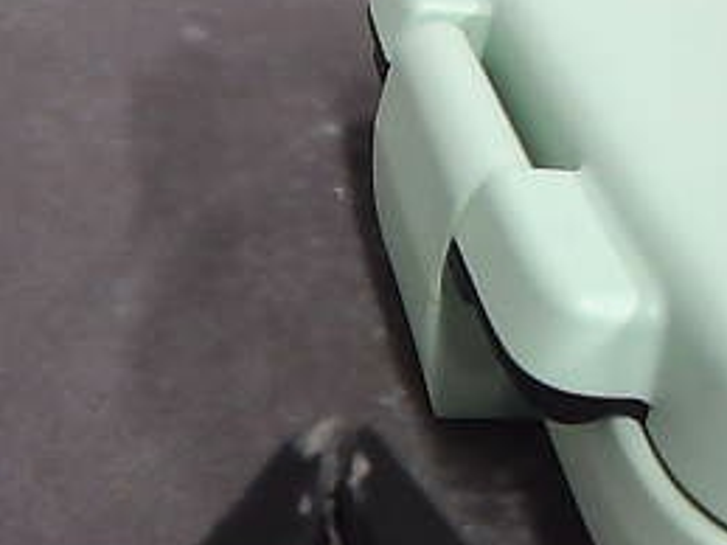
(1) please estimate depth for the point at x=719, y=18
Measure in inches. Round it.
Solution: 13 in.
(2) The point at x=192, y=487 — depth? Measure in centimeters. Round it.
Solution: The camera is 29 cm from the point at x=192, y=487.
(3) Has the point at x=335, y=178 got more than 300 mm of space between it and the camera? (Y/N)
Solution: Y
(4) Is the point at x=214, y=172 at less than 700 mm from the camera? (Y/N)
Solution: Y
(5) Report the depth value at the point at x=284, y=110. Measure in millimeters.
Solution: Roughly 438 mm from the viewpoint.
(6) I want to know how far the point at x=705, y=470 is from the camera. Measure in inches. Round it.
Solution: 9 in, roughly.
